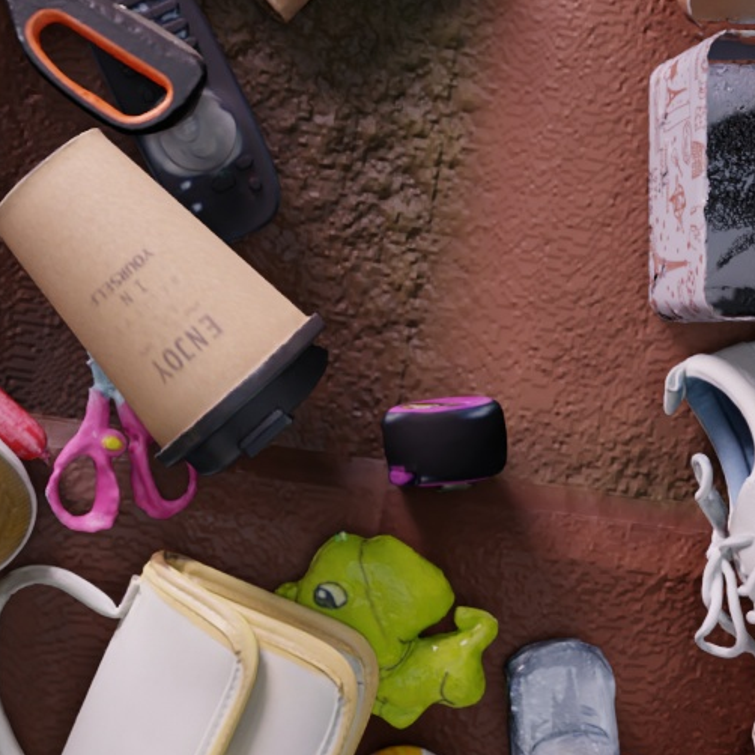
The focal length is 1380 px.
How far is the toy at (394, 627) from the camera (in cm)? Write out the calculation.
Opposite edges: (324, 543), (476, 704)
True size ≈ 10.4 cm
Size in pixels = sqrt((476 - 324)^2 + (704 - 543)^2) = 221 px
Distance from the camera = focal length * true size / size in pixels = 1380 * 10.4 / 221 = 64.9 cm
